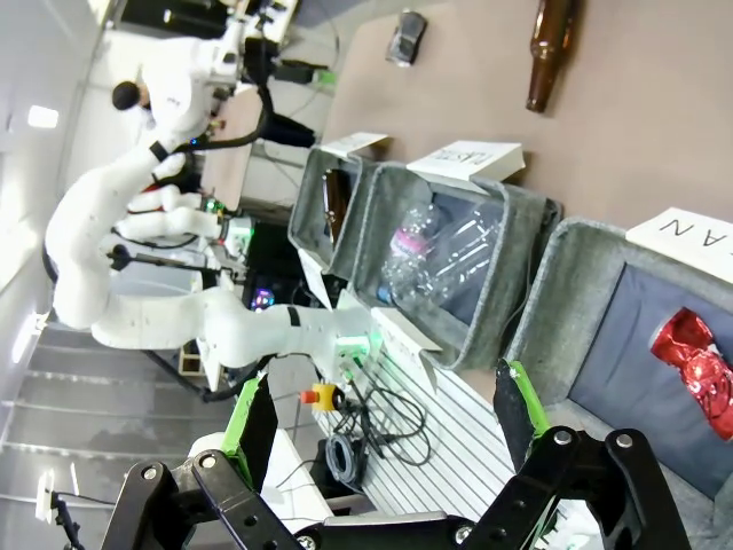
From the camera's viewpoint, the farther of point (436,47) and point (472,342) is point (436,47).
The range offset of point (113,38) beyond point (13,300) is 0.8m.
Relative to the camera, point (31,460) sits at a depth of 2.1m.
Between point (647,48) and point (141,379), the lens is nearest to point (647,48).
The actual distance between point (31,460) and point (113,38) is close to 4.6m.
